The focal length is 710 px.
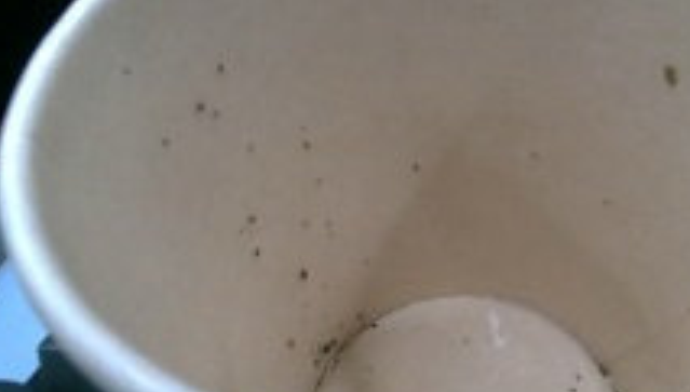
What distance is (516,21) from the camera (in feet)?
0.348

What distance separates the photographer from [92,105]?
77 millimetres

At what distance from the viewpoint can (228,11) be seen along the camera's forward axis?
0.300ft

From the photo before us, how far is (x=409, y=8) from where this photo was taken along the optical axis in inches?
4.18

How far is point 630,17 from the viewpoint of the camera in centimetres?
9.3

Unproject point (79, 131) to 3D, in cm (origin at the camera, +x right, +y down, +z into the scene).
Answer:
(-2.7, -0.7, 7.4)

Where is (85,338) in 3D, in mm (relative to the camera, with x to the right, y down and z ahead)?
(-19, 10, 52)

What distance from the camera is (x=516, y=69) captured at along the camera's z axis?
0.374 feet

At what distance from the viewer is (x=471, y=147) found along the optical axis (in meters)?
0.133

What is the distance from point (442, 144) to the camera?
0.133 m

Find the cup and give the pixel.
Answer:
[490, 205]
